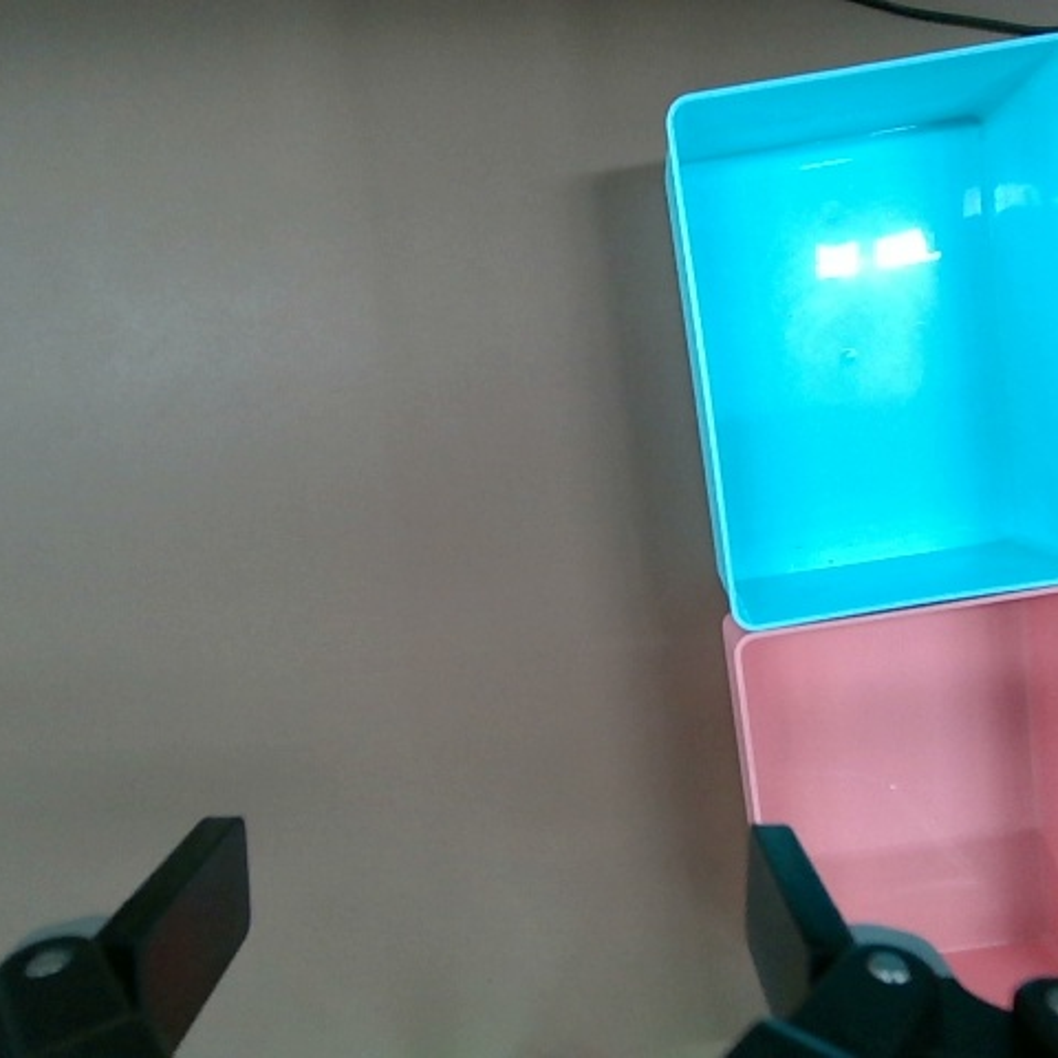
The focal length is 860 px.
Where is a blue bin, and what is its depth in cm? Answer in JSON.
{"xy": [887, 219], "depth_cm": 59.4}
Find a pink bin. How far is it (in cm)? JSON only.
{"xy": [940, 748], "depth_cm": 64.3}
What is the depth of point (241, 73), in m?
0.58
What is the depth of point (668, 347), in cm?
60.7
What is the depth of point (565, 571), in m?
0.63
